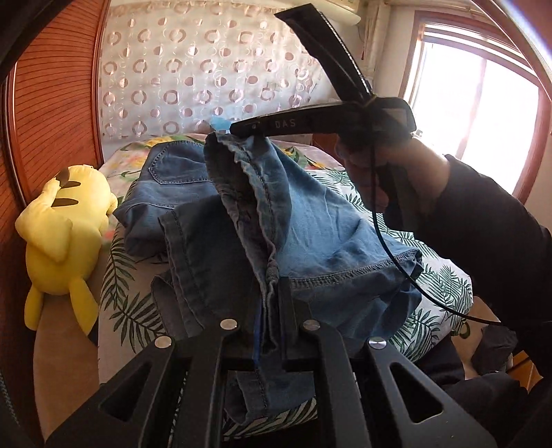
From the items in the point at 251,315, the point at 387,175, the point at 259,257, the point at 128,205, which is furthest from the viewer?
the point at 128,205

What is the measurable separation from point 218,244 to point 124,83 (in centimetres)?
208.7

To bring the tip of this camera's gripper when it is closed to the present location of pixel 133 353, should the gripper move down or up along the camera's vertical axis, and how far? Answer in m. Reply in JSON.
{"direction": "down", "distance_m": 0.083}

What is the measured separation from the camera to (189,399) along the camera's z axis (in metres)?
0.04

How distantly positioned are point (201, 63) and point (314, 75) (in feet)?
3.69

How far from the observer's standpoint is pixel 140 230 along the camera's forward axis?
0.20 meters

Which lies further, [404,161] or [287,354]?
[404,161]

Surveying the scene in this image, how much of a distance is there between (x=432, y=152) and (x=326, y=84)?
7.684 feet

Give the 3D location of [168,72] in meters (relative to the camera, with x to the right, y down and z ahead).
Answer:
(-0.891, -1.399, 1.318)

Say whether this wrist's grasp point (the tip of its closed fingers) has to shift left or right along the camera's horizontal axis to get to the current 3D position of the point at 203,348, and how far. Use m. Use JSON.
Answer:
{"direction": "left", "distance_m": 0.022}

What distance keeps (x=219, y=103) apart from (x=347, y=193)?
1.79 meters

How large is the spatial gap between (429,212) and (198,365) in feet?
0.64

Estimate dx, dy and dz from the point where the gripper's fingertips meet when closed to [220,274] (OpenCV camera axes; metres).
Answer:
(-0.039, -0.001, 0.035)

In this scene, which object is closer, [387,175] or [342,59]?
[342,59]

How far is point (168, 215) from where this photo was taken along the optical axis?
177mm

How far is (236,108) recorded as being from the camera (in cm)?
180.2

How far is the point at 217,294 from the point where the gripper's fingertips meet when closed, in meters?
0.05

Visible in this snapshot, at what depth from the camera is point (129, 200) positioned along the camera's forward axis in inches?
9.12

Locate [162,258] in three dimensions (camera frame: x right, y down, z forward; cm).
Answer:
(-13.6, 3.3, 24.3)

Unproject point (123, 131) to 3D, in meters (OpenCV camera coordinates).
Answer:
(-1.380, -0.950, 1.487)

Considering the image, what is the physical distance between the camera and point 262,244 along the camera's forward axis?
12.5 cm

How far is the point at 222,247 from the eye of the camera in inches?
6.92

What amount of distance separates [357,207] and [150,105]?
196.4cm

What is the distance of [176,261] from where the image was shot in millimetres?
167

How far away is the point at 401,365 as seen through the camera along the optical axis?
49mm

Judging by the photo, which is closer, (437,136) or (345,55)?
(345,55)

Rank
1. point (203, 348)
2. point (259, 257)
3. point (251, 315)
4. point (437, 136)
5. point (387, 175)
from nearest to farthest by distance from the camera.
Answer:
point (203, 348)
point (251, 315)
point (259, 257)
point (387, 175)
point (437, 136)
